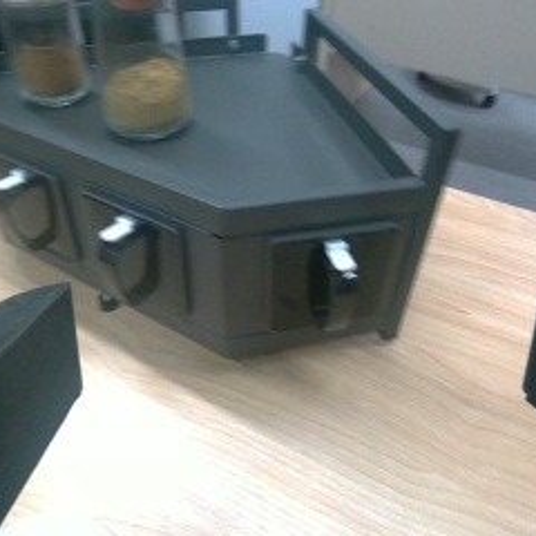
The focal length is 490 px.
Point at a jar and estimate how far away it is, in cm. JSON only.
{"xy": [41, 27], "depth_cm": 41.1}
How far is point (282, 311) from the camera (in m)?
0.369
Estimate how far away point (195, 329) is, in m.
0.397
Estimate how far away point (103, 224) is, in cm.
37.5
